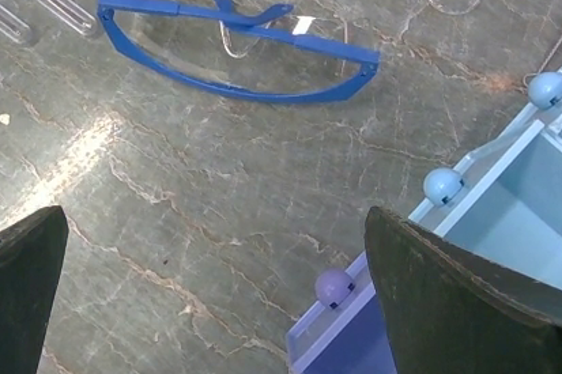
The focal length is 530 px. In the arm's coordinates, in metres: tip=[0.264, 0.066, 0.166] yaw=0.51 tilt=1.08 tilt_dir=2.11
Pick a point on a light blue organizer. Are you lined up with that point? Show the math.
Light blue organizer: at (554, 201)
Spot straight below the gripper: (229, 245)
Offset right in the image ≈ 0.164 m
Offset up in the image ≈ 0.018 m
Image right, in the arm's axes = (cos(yaw), sin(yaw)) = (cos(0.51), sin(0.51)) = (0.873, 0.488)
Image up, in the arm's axes = (-sin(yaw), cos(yaw)) = (-0.488, 0.873)
Move = offset right × image right + offset up × image up = 0.164 × (0.873, 0.488) + 0.018 × (-0.488, 0.873) = (0.134, 0.096) m
Goal = tip + move = (0.264, 0.066) + (0.134, 0.096) = (0.398, 0.162) m
Length of the move = √(0.134² + 0.096²) = 0.165 m
Lined up (within 0.02 m)? 0.165 ≥ 0.02, so no
